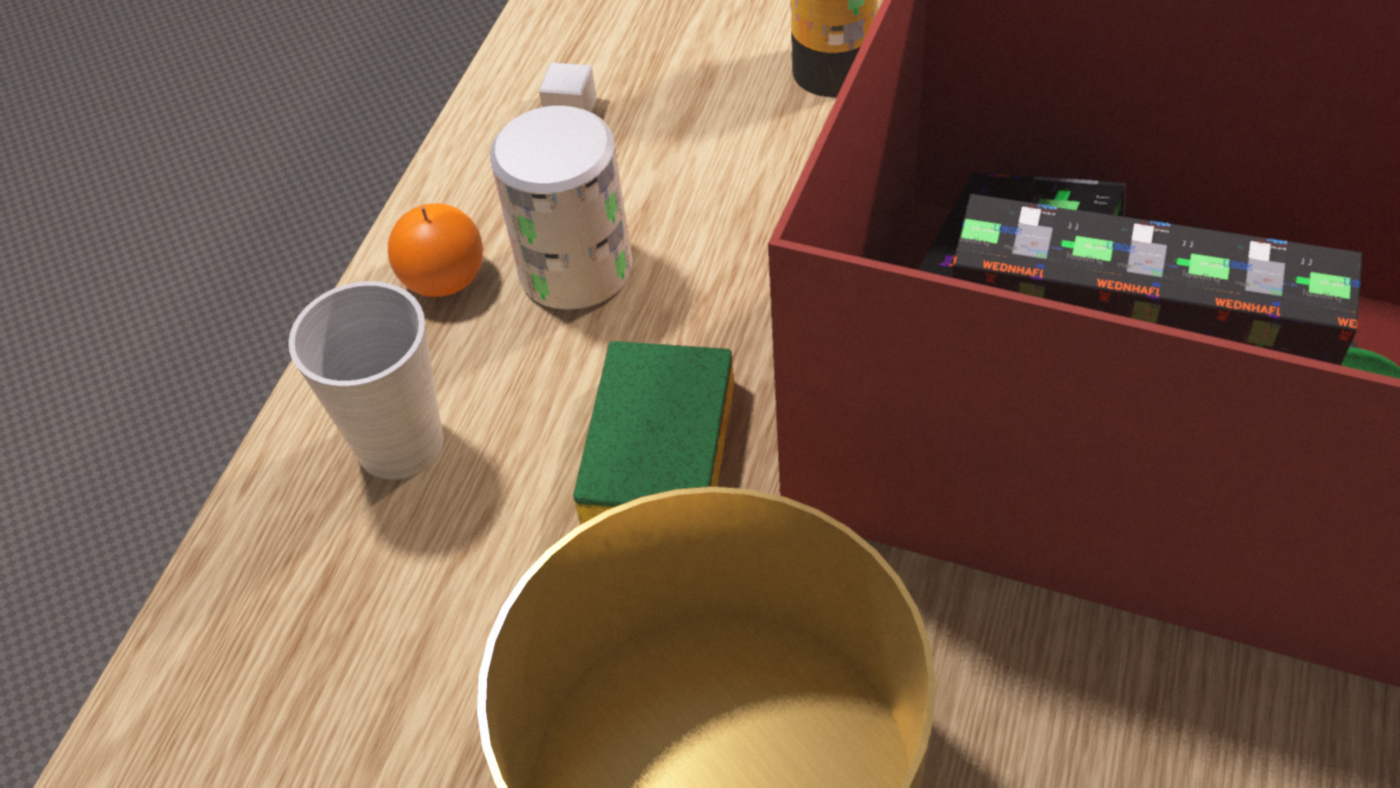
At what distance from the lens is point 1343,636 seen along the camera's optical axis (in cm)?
73.2

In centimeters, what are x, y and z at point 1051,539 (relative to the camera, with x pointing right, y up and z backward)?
(17.9, -7.4, -75.9)

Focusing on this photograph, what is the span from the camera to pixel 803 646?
0.783 metres

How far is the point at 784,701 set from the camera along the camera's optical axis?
2.507 feet

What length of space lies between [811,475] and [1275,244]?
0.260 metres

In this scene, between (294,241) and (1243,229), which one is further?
(294,241)

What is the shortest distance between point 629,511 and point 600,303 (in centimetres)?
26.1

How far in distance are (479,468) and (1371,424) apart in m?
0.482

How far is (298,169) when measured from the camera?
2254mm

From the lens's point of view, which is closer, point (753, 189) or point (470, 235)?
point (470, 235)

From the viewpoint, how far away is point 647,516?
0.721m

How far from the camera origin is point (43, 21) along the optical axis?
2524 millimetres

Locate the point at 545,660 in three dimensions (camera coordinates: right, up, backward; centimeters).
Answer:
(-7.6, -13.2, -73.8)

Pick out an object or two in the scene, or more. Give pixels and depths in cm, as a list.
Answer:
- can [563, 206]: 86.8 cm
- cube [568, 86]: 103.0 cm

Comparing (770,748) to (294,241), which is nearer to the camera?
(770,748)

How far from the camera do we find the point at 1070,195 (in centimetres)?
87.0

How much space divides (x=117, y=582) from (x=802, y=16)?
1227mm

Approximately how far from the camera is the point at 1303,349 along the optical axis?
2.400ft
